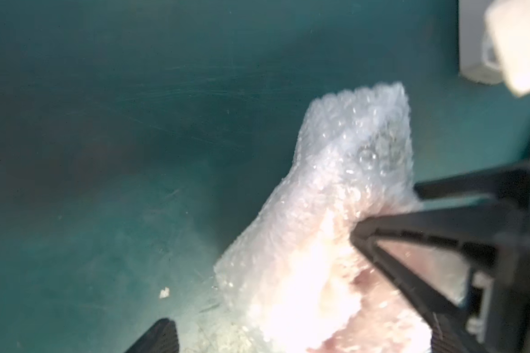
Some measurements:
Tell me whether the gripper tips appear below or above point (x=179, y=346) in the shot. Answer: Above.
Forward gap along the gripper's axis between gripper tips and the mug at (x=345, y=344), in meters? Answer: 0.033 m.
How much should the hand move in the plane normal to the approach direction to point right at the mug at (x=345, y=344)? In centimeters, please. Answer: Right: 2.0 cm / down: 7.4 cm.
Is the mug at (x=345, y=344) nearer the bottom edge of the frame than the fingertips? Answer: Yes.
